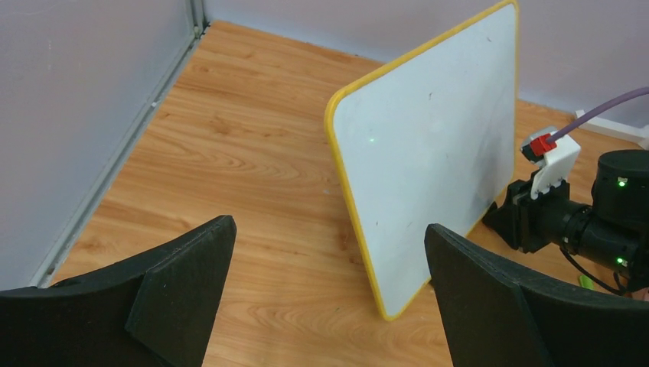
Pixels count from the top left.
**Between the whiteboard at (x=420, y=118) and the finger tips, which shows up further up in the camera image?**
In the camera image, the whiteboard at (x=420, y=118) appears further up.

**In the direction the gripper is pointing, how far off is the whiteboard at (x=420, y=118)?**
That'd be 18.5 cm.

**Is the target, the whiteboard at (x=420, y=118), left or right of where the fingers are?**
I'd say right.

